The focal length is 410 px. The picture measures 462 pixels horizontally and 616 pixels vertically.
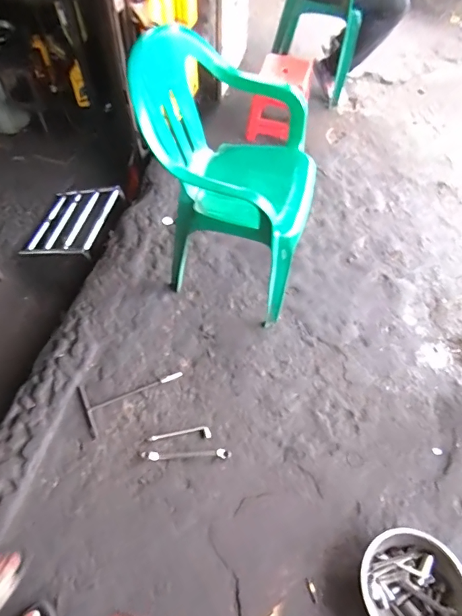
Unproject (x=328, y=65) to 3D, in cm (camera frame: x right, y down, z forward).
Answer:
(50.6, -126.4, 217.0)

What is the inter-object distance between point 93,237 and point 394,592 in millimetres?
1638

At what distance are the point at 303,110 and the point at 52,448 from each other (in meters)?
1.304

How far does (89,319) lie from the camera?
4.749ft

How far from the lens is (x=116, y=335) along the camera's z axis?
4.713ft

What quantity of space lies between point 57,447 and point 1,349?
1.943ft

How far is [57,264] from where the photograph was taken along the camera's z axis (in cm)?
171.5

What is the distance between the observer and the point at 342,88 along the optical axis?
7.324 feet

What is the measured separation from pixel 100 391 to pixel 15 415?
26.3cm

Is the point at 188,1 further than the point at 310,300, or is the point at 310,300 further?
the point at 188,1

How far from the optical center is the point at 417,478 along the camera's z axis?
4.072 feet

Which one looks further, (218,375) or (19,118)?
(19,118)

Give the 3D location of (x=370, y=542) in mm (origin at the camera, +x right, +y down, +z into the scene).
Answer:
(377, 636, 1097)

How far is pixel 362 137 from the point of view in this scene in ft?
6.911

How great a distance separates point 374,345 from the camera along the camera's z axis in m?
1.472

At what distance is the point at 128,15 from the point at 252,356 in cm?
135.6

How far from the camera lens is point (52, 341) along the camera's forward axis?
1378mm

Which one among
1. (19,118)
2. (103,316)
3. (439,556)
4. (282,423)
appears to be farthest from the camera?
(19,118)

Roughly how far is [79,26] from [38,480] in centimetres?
196.0

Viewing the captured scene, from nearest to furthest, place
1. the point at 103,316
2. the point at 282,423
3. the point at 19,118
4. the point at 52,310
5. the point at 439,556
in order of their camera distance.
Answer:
1. the point at 439,556
2. the point at 282,423
3. the point at 103,316
4. the point at 52,310
5. the point at 19,118

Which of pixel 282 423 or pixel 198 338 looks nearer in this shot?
pixel 282 423

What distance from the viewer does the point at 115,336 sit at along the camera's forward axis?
56.41 inches

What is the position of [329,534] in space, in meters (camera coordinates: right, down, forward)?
(0.276, 0.635, 1.135)
